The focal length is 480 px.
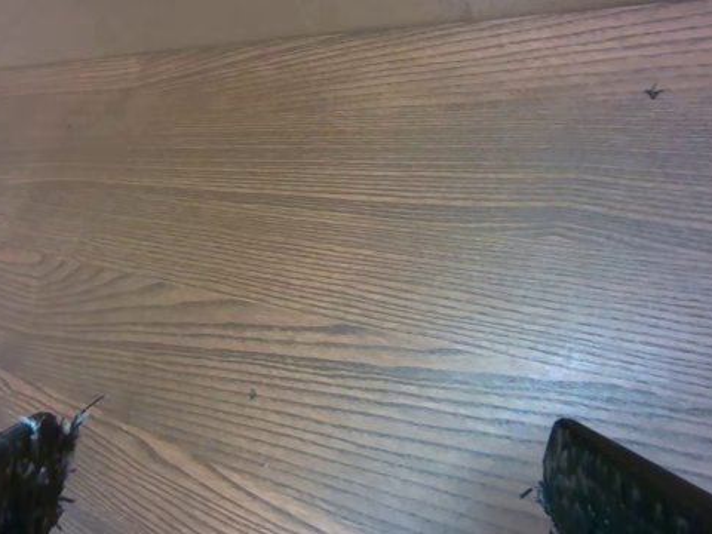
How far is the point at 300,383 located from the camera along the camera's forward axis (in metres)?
0.335

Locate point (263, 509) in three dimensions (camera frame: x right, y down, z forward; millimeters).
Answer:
(-62, 161, 315)

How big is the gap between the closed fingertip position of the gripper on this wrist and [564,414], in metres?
0.223

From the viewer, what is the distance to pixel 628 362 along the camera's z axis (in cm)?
27.3

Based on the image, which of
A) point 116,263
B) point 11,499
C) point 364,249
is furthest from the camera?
point 116,263

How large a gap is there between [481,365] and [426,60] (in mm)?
242

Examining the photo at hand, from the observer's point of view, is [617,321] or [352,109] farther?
[352,109]

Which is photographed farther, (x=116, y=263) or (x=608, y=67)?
(x=116, y=263)

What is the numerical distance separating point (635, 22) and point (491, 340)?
0.771ft

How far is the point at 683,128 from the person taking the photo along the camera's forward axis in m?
0.303

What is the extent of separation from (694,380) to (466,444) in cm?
12.1

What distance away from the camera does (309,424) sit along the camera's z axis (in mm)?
323

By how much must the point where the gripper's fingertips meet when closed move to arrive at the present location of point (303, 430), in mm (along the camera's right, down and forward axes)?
(-27, 76, 228)

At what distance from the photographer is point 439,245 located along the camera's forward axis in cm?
33.2

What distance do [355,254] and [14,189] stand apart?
1.527ft

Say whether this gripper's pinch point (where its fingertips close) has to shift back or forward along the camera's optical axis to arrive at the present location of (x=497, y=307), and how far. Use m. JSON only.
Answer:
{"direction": "forward", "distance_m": 0.211}

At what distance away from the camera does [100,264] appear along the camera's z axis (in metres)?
0.447

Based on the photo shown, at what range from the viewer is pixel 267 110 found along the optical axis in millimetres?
432

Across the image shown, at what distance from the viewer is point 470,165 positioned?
34.4 centimetres

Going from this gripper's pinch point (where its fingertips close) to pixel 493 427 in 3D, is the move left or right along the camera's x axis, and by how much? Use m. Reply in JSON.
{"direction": "right", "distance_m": 0.087}

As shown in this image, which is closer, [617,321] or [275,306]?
[617,321]

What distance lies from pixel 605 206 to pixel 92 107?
1.767ft

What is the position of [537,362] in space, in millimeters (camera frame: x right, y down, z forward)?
(104, 55, 288)

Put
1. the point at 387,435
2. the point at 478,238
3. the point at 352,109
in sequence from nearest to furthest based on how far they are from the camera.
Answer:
the point at 387,435 < the point at 478,238 < the point at 352,109

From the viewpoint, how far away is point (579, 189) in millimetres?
312

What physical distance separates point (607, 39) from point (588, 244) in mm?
149

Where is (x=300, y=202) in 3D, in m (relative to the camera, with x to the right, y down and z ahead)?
(-0.045, -0.052, 0.386)
